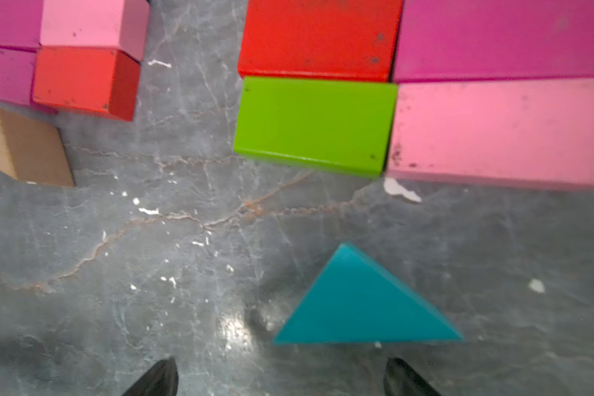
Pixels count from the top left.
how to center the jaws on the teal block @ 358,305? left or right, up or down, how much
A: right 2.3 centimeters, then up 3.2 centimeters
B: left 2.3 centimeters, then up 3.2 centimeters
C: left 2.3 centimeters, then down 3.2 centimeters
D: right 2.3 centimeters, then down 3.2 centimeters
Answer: A
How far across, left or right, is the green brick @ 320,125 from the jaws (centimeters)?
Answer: right 1.4 centimeters
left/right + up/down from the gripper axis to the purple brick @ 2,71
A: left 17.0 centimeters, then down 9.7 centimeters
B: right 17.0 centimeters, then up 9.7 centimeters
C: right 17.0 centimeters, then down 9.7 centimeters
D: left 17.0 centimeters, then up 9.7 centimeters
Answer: D
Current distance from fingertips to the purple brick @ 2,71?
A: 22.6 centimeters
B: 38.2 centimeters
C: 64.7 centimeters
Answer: A
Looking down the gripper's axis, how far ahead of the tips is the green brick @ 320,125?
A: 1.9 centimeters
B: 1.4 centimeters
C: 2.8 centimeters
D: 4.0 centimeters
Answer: D
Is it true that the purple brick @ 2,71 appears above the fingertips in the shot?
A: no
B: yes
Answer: B
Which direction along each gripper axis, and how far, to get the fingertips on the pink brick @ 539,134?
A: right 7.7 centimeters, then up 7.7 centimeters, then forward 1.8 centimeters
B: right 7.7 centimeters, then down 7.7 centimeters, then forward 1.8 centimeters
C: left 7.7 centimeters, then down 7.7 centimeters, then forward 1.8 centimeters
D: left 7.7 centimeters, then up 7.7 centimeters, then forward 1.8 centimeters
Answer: A
